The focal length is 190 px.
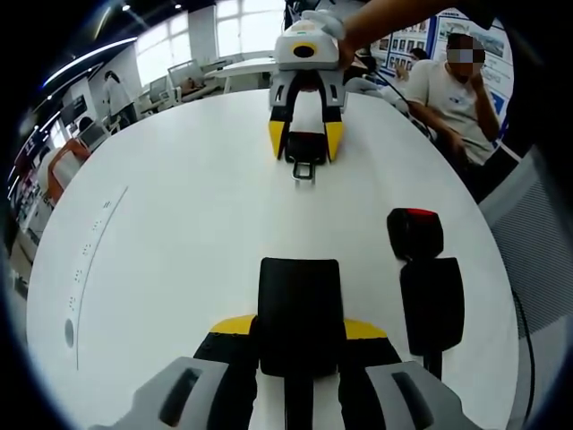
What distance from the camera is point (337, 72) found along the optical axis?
178 mm

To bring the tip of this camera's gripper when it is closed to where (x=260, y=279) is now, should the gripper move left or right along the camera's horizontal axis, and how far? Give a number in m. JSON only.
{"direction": "left", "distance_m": 0.025}

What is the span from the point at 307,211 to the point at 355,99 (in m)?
0.456

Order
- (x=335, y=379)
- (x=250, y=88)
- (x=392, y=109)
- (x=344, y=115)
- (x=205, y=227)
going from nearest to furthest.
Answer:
(x=335, y=379)
(x=205, y=227)
(x=344, y=115)
(x=392, y=109)
(x=250, y=88)

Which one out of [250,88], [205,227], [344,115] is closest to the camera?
[205,227]

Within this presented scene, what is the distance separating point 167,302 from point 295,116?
365 mm

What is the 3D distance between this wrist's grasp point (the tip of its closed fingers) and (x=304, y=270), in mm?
35

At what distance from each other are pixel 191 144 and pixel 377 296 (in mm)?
349

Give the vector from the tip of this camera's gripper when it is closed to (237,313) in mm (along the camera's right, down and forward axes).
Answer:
(-46, 1, 12)

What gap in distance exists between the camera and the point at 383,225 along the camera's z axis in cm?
17.4

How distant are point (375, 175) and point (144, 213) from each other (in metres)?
0.297

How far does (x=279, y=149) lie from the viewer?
224mm

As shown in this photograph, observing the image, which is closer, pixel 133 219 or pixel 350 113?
pixel 133 219

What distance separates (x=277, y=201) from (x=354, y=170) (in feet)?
0.355

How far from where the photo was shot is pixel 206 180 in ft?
0.694

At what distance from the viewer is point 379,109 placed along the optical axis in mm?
386

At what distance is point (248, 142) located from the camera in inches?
10.27

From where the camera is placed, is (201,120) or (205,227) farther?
(201,120)

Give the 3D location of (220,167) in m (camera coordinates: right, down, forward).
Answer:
(-0.097, -0.085, 0.225)

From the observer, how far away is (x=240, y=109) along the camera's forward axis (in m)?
0.359

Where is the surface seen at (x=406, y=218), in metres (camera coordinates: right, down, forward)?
(0.095, -0.012, 0.143)

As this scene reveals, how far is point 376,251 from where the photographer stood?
0.158 m

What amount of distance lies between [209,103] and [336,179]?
0.490 metres

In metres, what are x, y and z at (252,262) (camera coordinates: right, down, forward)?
(-0.035, 0.024, 0.152)

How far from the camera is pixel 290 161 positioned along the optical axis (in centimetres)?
22.2

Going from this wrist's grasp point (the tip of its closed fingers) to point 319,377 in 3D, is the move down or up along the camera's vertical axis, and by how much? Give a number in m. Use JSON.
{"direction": "down", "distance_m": 0.040}

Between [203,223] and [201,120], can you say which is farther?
[201,120]
